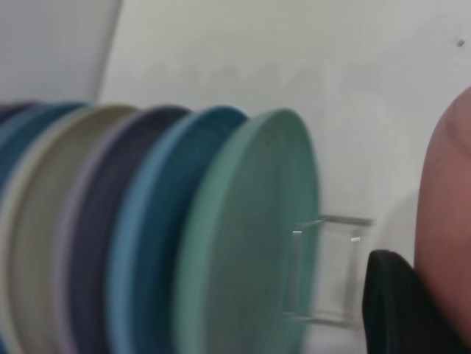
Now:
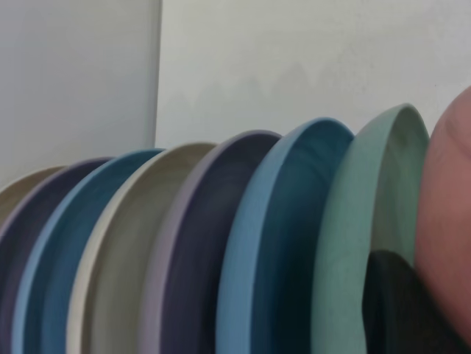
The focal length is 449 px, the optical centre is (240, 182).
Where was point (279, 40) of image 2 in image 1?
[225, 40]
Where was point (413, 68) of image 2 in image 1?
[323, 90]
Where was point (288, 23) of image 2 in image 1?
[235, 28]
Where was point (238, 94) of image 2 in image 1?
[180, 78]
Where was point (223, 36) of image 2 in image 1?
[178, 24]
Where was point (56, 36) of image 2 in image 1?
out of view
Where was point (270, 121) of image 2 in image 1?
[203, 107]
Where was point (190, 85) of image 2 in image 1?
[140, 60]
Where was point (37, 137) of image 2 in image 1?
out of view
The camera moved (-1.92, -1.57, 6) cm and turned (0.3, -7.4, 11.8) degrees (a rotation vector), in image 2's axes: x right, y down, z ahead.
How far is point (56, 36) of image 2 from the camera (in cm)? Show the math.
Match in image 1: out of view, so can't triangulate
Depth by eye ~ 36.5 cm
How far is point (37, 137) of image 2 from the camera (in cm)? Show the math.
Match in image 1: out of view, so can't triangulate
Depth by eye ~ 35.5 cm
